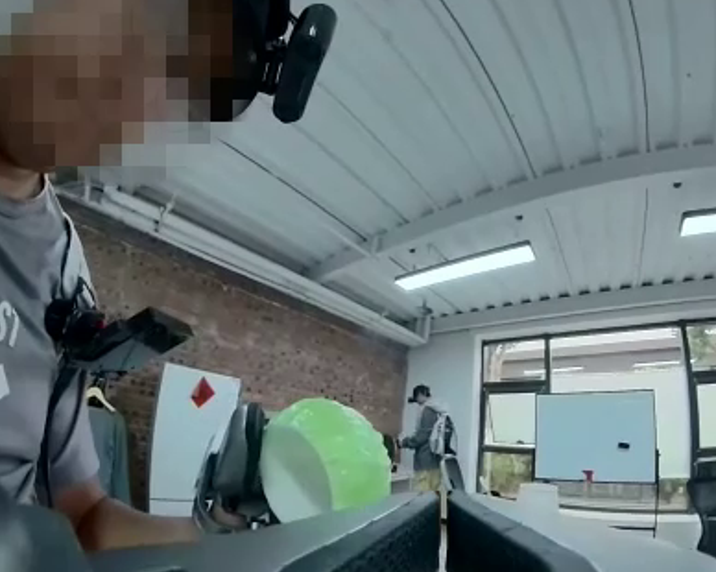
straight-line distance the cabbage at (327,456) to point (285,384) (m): 2.91
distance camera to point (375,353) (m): 3.76
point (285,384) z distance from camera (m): 2.80
